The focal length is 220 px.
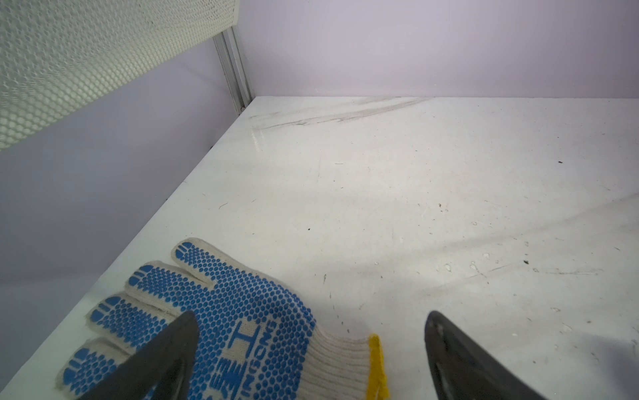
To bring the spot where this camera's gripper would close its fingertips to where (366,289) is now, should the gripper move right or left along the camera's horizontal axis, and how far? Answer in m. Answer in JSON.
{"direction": "right", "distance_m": 0.041}

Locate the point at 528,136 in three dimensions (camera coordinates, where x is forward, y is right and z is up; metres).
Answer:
(0.269, 0.258, 0.067)

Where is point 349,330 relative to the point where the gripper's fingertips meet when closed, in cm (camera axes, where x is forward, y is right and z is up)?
(6.0, 2.6, -3.5)

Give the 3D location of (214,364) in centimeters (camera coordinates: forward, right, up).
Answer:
(14.6, -6.4, -10.2)

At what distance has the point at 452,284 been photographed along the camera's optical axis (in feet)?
0.55

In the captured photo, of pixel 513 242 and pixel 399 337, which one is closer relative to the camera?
pixel 399 337

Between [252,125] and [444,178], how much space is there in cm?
28.4

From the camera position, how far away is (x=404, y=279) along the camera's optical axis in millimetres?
173

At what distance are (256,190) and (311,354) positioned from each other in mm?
168

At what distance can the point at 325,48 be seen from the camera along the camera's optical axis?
0.38 meters

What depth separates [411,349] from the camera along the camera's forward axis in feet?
0.47

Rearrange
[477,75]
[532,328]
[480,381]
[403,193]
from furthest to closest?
1. [477,75]
2. [403,193]
3. [532,328]
4. [480,381]

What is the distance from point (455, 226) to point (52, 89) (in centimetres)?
26.9

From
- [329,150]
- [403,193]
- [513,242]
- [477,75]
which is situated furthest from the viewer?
[477,75]

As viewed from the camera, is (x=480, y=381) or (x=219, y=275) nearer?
(x=480, y=381)

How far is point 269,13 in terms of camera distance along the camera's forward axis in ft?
1.21

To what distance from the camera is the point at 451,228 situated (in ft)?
0.65

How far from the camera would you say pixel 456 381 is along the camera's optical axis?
0.08m

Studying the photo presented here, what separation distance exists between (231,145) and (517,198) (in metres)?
0.34

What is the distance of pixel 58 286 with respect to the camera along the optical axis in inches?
8.00

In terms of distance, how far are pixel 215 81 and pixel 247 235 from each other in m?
0.30

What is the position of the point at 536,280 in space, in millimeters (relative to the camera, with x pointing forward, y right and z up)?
(162, 162, -57)

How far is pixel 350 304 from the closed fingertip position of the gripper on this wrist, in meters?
0.08

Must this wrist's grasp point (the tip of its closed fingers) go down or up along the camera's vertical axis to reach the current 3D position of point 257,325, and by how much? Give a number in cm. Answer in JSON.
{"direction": "down", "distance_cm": 3.4}

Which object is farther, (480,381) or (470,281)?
(470,281)

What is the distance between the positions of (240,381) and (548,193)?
0.30 m

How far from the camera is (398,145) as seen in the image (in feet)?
0.94
